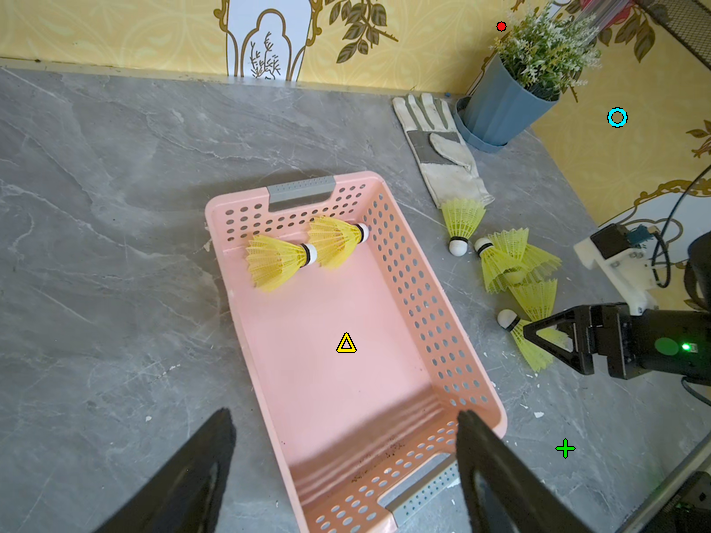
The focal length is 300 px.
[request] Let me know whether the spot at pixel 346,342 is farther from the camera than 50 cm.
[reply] no
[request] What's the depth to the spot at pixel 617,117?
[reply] 65.5 cm
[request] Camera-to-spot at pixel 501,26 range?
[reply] 59.9 cm
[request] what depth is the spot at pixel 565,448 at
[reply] 41.0 cm
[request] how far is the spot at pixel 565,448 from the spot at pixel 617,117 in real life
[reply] 63.9 cm
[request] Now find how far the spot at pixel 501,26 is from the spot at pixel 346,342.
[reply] 65.9 cm
